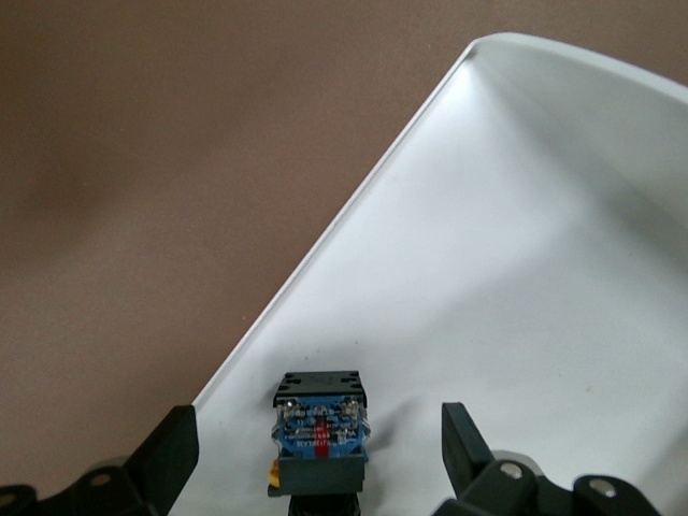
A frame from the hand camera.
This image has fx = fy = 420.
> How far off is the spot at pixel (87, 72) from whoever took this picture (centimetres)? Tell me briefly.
24.7 centimeters or so.
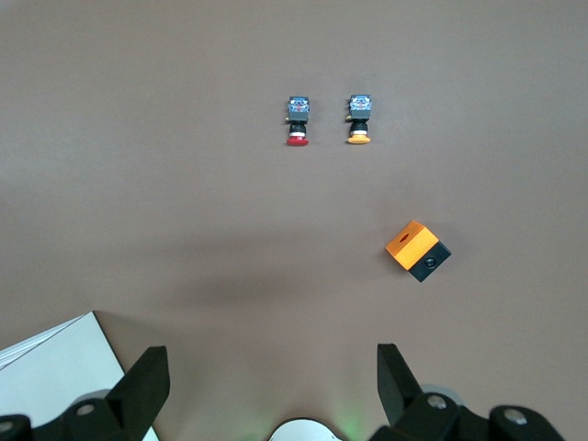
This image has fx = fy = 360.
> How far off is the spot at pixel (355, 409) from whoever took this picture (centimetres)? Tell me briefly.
71.8 centimeters or so.
